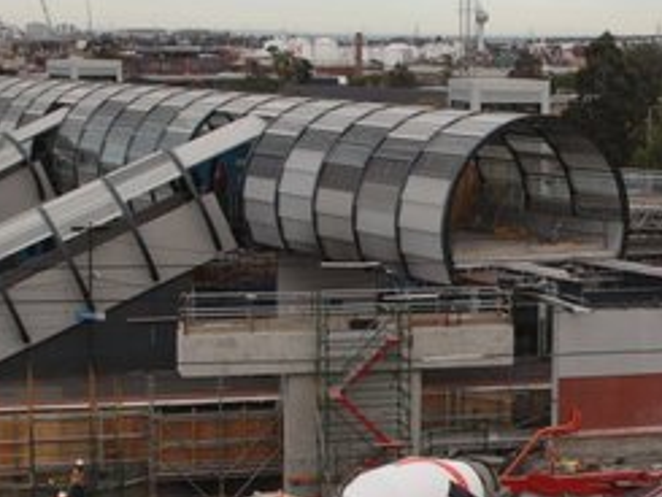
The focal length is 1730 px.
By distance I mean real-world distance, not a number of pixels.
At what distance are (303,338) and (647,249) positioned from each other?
83.7 feet

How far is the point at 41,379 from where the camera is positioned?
38.3 metres

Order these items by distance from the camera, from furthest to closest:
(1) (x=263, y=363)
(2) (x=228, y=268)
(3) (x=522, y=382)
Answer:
1. (2) (x=228, y=268)
2. (3) (x=522, y=382)
3. (1) (x=263, y=363)

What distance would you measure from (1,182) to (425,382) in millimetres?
19972

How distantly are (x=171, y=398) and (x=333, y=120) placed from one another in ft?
21.8

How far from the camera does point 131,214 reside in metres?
38.0

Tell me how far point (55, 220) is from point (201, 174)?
329 cm

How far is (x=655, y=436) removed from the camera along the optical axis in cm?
3030

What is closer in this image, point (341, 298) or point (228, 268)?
point (341, 298)

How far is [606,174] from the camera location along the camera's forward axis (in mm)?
33580

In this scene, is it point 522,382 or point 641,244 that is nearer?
point 522,382

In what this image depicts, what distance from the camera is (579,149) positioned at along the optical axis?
33759 millimetres

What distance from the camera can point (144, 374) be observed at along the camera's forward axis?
38612mm

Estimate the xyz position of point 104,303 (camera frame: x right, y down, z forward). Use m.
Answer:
(-4.87, 1.19, 38.44)

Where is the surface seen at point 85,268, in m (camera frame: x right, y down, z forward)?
(-5.22, 0.43, 38.06)

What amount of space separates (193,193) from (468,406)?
9.46m

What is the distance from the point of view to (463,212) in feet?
115

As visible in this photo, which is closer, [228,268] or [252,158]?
[252,158]

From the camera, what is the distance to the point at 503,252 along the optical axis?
33191 millimetres

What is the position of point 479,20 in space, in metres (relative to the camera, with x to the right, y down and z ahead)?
(6.04, -9.33, 70.51)

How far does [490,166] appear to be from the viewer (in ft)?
115

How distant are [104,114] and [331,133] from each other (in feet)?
47.3

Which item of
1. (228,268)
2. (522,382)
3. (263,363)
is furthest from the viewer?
(228,268)
